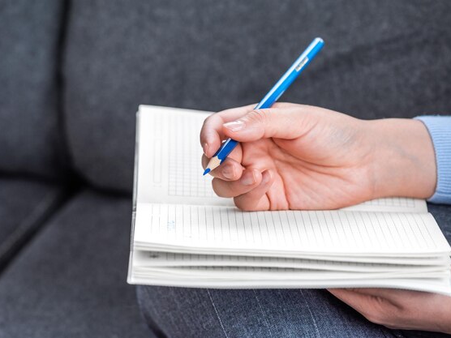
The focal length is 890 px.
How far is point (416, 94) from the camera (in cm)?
79.8
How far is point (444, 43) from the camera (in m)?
0.784
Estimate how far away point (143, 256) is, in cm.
55.5
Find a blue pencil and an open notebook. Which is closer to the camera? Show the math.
Blue pencil: at (271, 97), depth ≈ 63.6 cm
Open notebook: at (266, 239), depth ≈ 56.7 cm
Compare the depths: 56.7 < 63.6
Closer to the camera: open notebook
